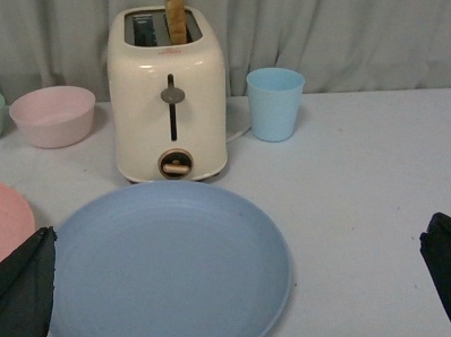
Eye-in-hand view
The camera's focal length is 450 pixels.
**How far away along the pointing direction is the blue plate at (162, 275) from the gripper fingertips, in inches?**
About 8.5 in.

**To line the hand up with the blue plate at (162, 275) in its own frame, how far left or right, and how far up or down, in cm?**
2.9 cm left; 25.5 cm down.

